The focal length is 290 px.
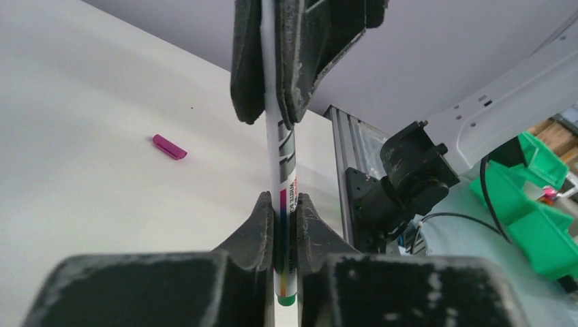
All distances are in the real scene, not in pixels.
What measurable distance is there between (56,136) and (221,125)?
0.639 ft

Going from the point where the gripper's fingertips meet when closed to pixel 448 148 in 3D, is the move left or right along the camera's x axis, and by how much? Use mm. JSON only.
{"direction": "right", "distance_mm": 176}

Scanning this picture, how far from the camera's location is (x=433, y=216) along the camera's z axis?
52.2cm

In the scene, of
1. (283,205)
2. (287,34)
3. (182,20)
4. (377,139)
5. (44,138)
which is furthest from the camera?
(377,139)

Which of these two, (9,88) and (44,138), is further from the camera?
(9,88)

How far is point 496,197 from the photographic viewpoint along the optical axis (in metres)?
0.636

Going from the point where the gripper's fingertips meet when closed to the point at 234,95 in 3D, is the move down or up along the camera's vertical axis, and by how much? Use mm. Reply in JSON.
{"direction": "up", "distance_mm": 39}

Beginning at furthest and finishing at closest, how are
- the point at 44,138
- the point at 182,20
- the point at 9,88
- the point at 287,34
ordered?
the point at 182,20
the point at 9,88
the point at 44,138
the point at 287,34

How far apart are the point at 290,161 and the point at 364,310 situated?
8.1cm

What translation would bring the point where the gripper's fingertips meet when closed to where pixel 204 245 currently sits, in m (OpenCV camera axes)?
(-0.084, 0.062, 0.140)

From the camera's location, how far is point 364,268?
0.110 ft

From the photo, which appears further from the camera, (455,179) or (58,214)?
(455,179)

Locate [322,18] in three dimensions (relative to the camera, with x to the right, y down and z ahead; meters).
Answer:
(0.013, -0.058, 0.114)

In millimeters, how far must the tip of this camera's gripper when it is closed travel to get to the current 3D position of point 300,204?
25

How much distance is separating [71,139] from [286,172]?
0.292 metres

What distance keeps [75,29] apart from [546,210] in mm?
899

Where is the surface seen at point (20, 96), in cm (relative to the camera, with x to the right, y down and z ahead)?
(-28.3, -7.2, 30.4)

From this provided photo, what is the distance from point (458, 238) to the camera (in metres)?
0.520

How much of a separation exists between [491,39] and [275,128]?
658 millimetres

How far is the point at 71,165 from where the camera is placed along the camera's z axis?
10.92 inches

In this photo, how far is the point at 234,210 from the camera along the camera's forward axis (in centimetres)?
33.2

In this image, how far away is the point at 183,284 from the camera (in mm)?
33

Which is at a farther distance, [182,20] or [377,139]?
[377,139]

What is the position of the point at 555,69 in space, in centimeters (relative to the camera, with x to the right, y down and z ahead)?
(25.4, -9.1, 27.8)

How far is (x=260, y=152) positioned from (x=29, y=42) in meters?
0.321

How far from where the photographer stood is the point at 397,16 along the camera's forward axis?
54.6cm

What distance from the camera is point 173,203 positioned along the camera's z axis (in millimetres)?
302
